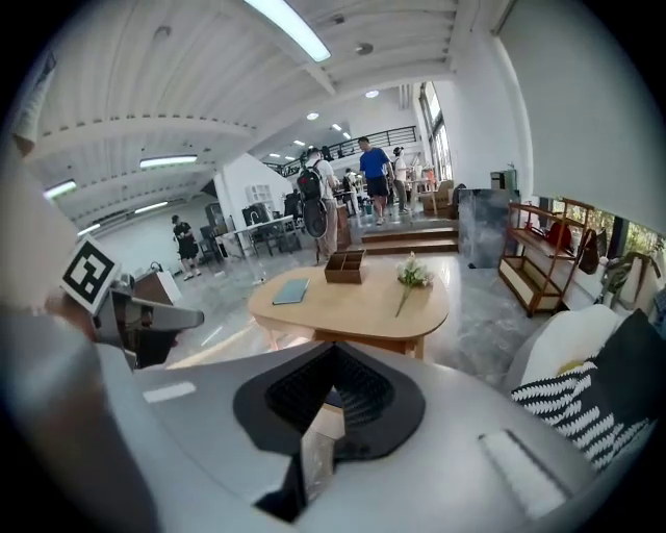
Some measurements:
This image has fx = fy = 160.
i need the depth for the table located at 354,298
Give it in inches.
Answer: Roughly 25.1 inches
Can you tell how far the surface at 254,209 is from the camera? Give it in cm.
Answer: Roughly 390.4 centimeters
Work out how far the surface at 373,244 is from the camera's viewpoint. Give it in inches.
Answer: Roughly 97.7 inches
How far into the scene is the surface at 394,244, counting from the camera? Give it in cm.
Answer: Roughly 223.7 centimeters
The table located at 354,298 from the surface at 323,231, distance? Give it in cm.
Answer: Roughly 142.7 centimeters
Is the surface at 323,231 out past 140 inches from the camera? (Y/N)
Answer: N
